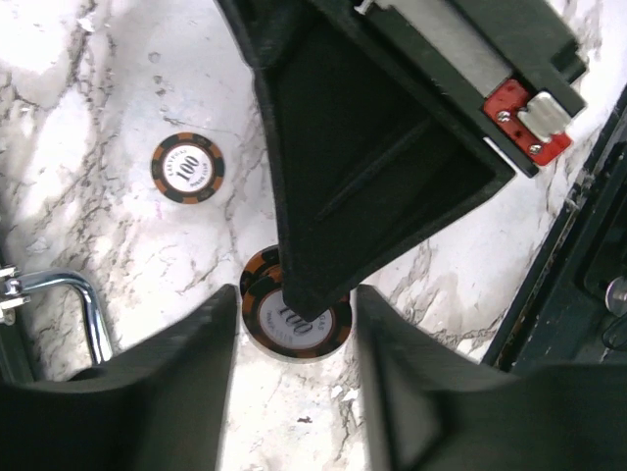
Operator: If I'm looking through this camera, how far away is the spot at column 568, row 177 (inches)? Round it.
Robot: Estimated at 12 in.
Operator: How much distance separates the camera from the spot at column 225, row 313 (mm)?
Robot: The spot at column 225, row 313 sits about 122 mm away.
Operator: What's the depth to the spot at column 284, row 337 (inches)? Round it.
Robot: About 6 in from the camera.
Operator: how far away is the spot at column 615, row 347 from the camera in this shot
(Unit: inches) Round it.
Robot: 12 in.
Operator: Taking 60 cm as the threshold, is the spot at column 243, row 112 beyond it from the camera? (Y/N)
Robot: N
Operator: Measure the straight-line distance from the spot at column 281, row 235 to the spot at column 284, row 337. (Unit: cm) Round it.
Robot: They're about 5 cm apart.
